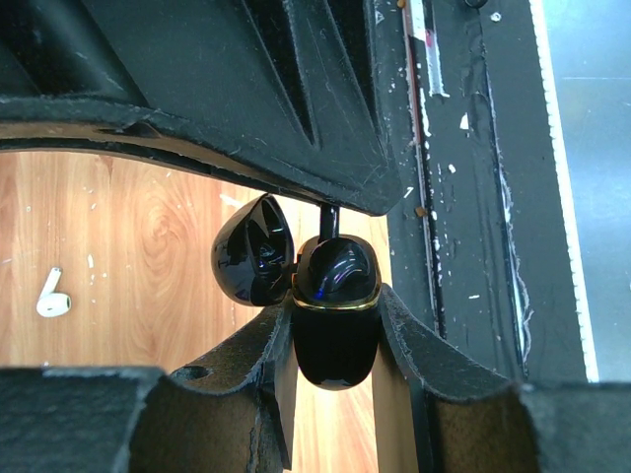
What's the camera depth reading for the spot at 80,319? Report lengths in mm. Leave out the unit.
290
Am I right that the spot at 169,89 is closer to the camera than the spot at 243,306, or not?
yes
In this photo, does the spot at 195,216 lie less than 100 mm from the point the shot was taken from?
no
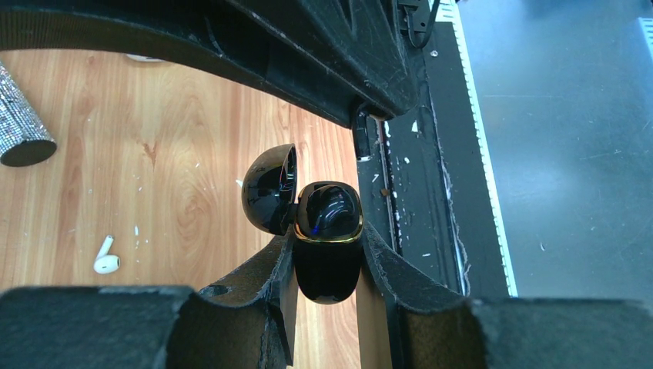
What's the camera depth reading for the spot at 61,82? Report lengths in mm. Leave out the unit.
311
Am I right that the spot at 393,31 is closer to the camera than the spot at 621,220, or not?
yes
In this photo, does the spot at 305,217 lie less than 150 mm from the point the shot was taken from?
yes
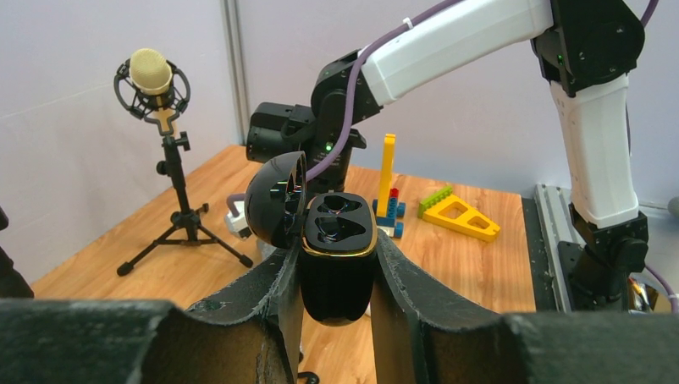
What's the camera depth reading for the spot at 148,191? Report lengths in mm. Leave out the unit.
722
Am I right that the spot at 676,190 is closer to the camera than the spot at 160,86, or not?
no
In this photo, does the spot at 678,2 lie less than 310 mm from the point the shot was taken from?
no
